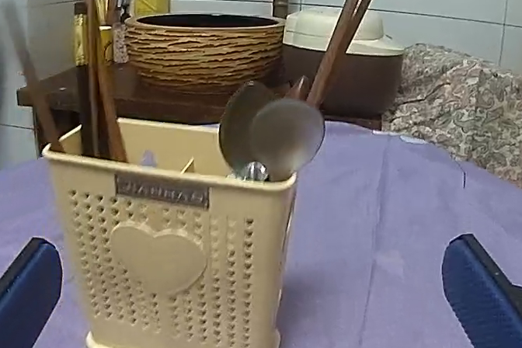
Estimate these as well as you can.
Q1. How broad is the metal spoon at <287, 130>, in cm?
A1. 3.7 centimetres

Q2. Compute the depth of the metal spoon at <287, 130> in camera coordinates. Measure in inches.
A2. 8.8 inches

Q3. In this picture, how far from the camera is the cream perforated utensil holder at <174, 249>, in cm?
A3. 24.8 centimetres

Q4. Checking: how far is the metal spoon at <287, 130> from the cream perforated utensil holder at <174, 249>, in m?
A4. 0.092 metres

